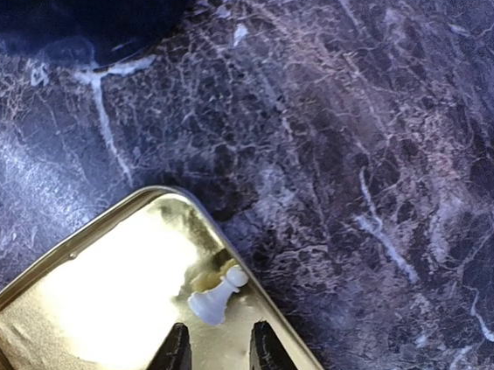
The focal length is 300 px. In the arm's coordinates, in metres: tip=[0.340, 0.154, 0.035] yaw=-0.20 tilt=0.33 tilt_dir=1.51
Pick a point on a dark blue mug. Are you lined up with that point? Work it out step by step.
Dark blue mug: at (92, 20)
Where the gripper would land: (222, 316)
Offset right in the image ≈ -0.032 m
Offset up in the image ≈ 0.098 m
Image right, in the arm's axes = (cos(yaw), sin(yaw)) = (cos(-0.20), sin(-0.20)) = (0.980, -0.199)
Image up, in the arm's axes = (-sin(yaw), cos(yaw)) = (0.199, 0.980)
Move = offset right * image right + offset up * image up = -0.032 * (0.980, -0.199) + 0.098 * (0.199, 0.980) = (-0.012, 0.102) m
Target = tip + move = (0.340, 0.154) + (-0.012, 0.102) = (0.328, 0.256) m
Length of the move = sqrt((-0.012)^2 + 0.102^2) = 0.103 m
Lined up (within 0.02 m)? 0.103 >= 0.02, so no
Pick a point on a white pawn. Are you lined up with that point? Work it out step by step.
White pawn: at (208, 304)
Where the gripper would land: (222, 316)
Offset right in the image ≈ -0.005 m
Offset up in the image ≈ 0.005 m
Image right, in the arm's axes = (cos(yaw), sin(yaw)) = (cos(-0.20), sin(-0.20)) = (0.980, -0.199)
Image up, in the arm's axes = (-sin(yaw), cos(yaw)) = (0.199, 0.980)
Move = offset right * image right + offset up * image up = -0.005 * (0.980, -0.199) + 0.005 * (0.199, 0.980) = (-0.004, 0.006) m
Target = tip + move = (0.340, 0.154) + (-0.004, 0.006) = (0.336, 0.160) m
Length of the move = sqrt((-0.004)^2 + 0.006^2) = 0.007 m
Lined up (within 0.02 m)? 0.007 < 0.02, so yes
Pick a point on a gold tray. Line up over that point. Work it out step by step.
Gold tray: at (80, 324)
Where the gripper would land: (222, 316)
Offset right in the image ≈ -0.068 m
Offset up in the image ≈ -0.018 m
Image right, in the arm's axes = (cos(yaw), sin(yaw)) = (cos(-0.20), sin(-0.20)) = (0.980, -0.199)
Image up, in the arm's axes = (-sin(yaw), cos(yaw)) = (0.199, 0.980)
Move = offset right * image right + offset up * image up = -0.068 * (0.980, -0.199) + (-0.018) * (0.199, 0.980) = (-0.070, -0.004) m
Target = tip + move = (0.340, 0.154) + (-0.070, -0.004) = (0.270, 0.150) m
Length of the move = sqrt((-0.070)^2 + (-0.004)^2) = 0.070 m
Already lined up (within 0.02 m)? 0.070 >= 0.02, so no
